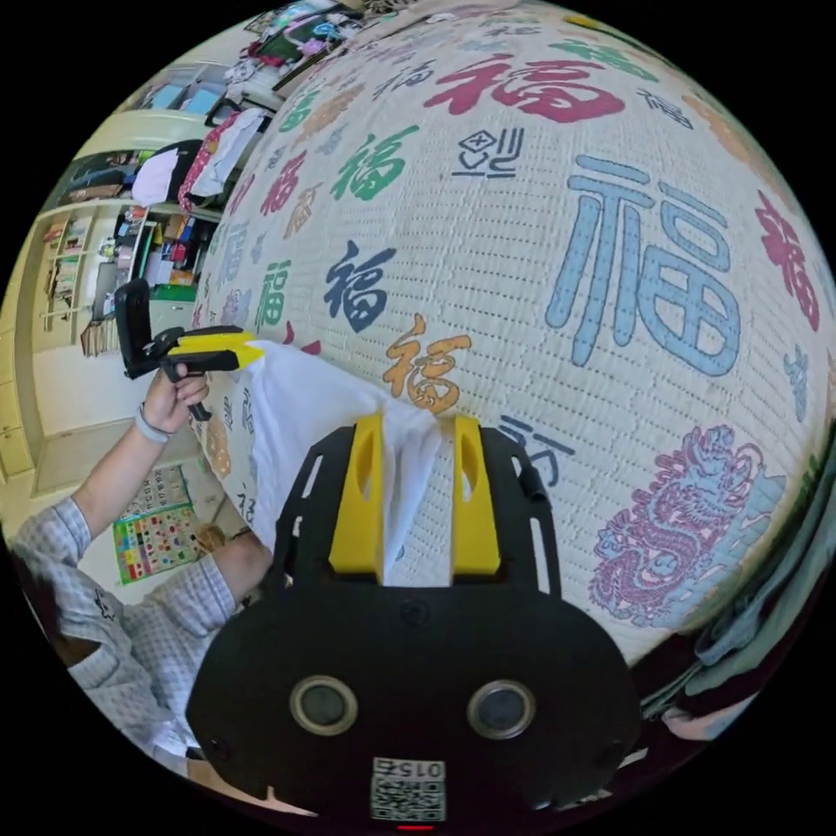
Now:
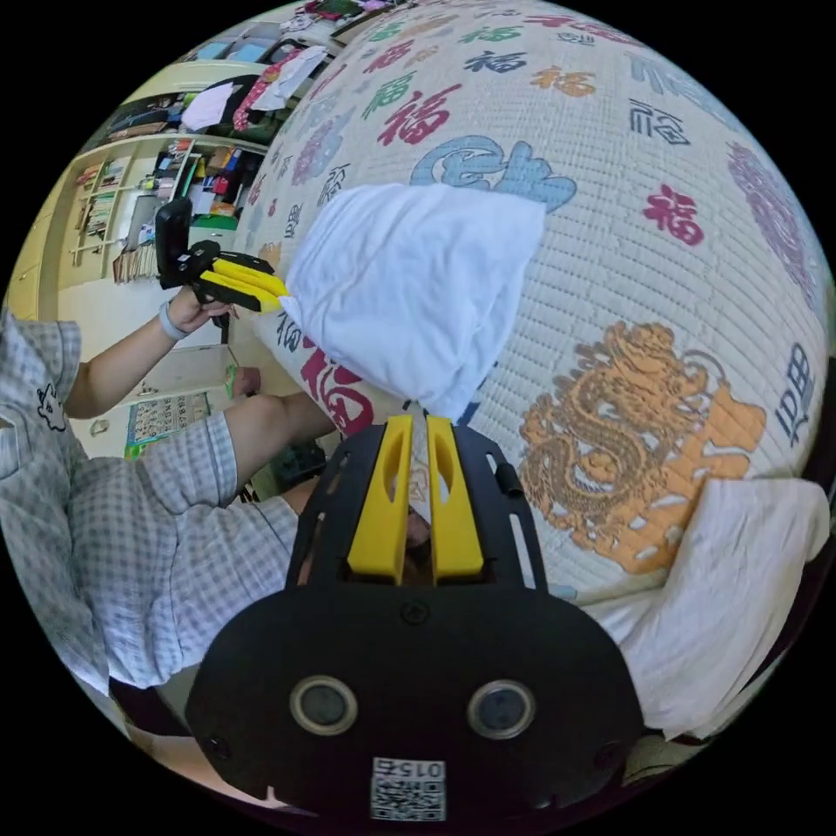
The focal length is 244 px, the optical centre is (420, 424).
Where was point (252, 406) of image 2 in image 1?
[234, 553]
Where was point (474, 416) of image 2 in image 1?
hidden
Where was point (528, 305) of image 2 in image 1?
hidden
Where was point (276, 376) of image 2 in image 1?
hidden
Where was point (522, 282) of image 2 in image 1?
hidden
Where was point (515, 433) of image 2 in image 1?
hidden
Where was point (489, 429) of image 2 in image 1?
hidden
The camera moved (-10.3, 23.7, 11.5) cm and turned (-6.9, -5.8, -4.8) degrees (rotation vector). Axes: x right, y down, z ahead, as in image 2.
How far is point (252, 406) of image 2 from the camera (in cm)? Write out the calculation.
In image 1: (234, 553)
Lens distortion: too large to triangulate
Depth ≈ 39.1 cm
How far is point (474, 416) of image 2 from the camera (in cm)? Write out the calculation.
In image 1: hidden, so can't triangulate
Depth ≈ 18.0 cm
